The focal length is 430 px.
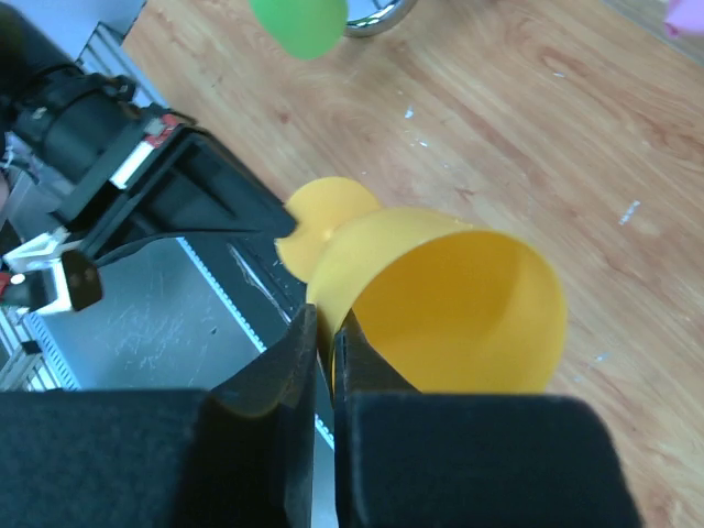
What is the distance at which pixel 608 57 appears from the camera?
0.418 meters

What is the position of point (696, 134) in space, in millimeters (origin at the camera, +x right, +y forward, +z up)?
(320, 389, 116)

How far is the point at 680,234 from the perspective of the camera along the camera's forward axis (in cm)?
39.3

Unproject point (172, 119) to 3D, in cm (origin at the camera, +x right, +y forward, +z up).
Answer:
(-9.5, 22.8, 7.6)

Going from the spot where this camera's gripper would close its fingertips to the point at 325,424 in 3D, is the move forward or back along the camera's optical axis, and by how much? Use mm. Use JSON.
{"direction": "back", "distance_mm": 107}

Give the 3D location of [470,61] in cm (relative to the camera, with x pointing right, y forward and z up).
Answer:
(13.5, 47.4, 22.3)

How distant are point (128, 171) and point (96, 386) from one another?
0.628 m

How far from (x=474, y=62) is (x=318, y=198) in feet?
1.031

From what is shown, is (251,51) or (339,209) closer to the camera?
(339,209)

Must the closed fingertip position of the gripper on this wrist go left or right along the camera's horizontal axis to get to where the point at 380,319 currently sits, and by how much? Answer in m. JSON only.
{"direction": "right", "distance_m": 0.020}

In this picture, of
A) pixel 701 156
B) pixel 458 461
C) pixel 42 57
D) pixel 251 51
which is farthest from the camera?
pixel 251 51

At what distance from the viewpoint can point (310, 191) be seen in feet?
0.884

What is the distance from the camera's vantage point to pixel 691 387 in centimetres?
38.9

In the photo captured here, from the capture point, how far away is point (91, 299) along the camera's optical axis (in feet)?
0.960

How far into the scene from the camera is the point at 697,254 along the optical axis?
38.8 centimetres

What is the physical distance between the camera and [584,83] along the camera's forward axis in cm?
42.7

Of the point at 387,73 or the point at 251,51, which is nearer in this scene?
the point at 387,73

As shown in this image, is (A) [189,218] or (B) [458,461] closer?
(B) [458,461]

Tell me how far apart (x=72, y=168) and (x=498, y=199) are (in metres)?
0.387

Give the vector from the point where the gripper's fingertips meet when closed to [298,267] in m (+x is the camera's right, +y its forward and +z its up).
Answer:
(-0.026, 0.130, 0.015)

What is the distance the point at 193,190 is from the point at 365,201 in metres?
0.106

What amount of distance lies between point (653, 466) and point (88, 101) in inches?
21.41

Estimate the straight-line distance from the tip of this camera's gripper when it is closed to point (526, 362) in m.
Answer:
0.077

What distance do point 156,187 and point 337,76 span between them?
0.363m

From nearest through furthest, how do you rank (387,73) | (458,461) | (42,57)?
(458,461), (42,57), (387,73)

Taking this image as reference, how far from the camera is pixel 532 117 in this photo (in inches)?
17.58

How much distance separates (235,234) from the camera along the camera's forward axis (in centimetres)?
27.0
